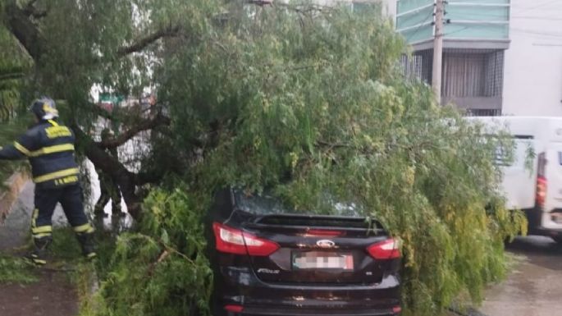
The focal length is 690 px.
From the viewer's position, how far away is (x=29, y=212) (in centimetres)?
982

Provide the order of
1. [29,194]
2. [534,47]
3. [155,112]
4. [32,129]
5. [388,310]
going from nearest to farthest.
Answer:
[388,310]
[32,129]
[155,112]
[29,194]
[534,47]

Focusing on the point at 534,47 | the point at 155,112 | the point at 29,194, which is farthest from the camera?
the point at 534,47

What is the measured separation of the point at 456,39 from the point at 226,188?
85.1 ft

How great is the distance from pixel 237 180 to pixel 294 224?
0.85 meters

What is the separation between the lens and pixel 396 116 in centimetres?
628

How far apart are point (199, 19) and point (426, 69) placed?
25826 millimetres

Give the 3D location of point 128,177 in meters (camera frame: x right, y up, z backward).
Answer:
(-1.70, -0.22, -7.64)

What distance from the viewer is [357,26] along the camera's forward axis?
695 centimetres

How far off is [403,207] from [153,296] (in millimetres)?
2115

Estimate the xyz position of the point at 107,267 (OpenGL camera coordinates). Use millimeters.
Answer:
(-1657, -1047, -6535)

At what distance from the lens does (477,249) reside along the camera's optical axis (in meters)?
6.16

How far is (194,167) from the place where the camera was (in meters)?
6.52

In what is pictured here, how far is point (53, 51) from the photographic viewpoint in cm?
688

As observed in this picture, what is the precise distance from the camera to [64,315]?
5.36 meters

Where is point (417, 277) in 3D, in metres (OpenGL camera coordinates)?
(1.20, -1.05, -6.02)

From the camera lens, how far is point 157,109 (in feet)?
24.1

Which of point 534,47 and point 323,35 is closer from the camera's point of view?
point 323,35

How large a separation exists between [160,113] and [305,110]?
7.56 feet

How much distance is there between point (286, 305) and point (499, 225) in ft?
10.2

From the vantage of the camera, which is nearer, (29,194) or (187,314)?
(187,314)

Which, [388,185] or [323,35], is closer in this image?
[388,185]

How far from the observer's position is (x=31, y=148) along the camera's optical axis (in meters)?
6.14
